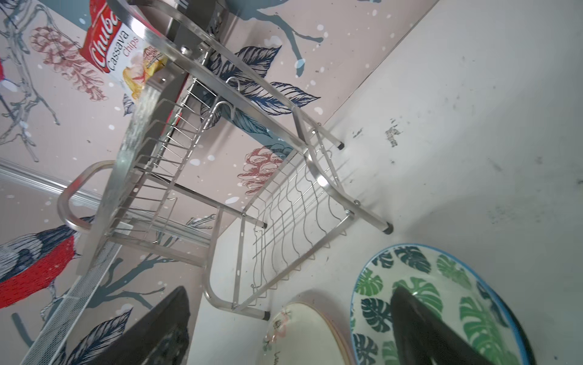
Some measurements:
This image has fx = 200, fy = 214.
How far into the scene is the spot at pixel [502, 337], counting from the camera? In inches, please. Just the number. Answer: 5.2
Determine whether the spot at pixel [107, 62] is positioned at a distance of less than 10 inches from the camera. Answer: No
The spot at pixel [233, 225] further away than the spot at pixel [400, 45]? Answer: Yes
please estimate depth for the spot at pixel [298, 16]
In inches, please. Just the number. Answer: 18.8
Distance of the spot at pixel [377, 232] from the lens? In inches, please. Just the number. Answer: 12.5
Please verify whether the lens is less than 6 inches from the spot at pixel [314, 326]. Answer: No
